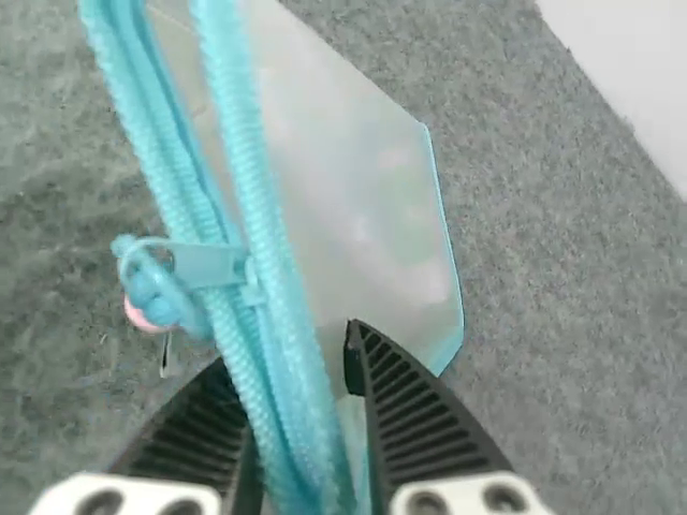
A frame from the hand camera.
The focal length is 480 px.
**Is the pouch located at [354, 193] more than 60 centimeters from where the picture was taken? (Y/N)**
N

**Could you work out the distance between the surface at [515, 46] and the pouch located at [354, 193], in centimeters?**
20.1 centimeters

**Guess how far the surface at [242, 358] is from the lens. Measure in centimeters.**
9.5 centimeters

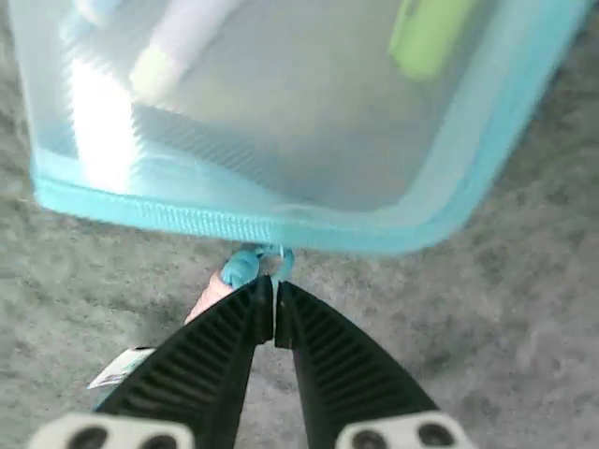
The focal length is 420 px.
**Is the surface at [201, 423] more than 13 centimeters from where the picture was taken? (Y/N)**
N

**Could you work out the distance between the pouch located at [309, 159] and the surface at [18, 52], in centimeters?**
9.3 centimeters

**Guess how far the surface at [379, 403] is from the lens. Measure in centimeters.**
8.4 centimeters

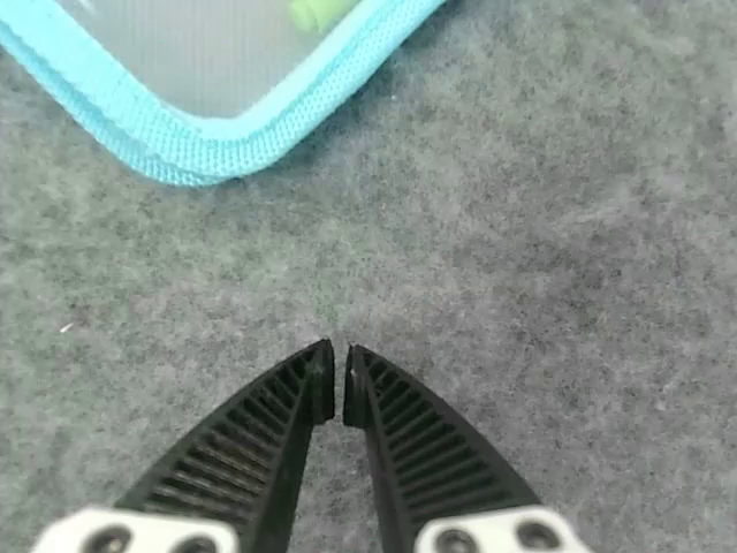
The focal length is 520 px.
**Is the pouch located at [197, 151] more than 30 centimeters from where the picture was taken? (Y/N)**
N

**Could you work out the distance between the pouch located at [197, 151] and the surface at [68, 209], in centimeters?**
4.3 centimeters

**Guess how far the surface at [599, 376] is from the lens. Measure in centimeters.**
17.1 centimeters

